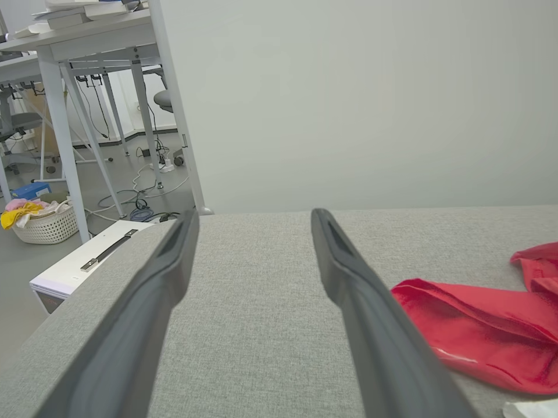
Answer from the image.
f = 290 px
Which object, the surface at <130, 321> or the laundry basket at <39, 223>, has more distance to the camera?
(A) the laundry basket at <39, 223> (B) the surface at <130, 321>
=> (A)
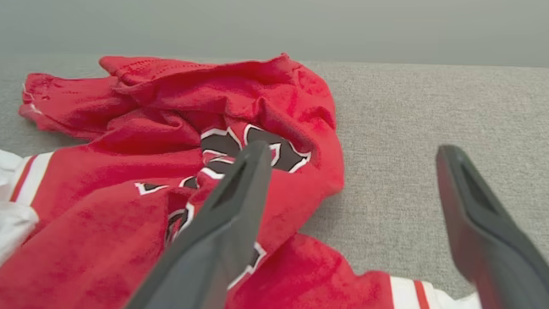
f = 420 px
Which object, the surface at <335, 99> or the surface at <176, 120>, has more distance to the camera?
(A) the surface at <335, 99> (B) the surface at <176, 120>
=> (A)
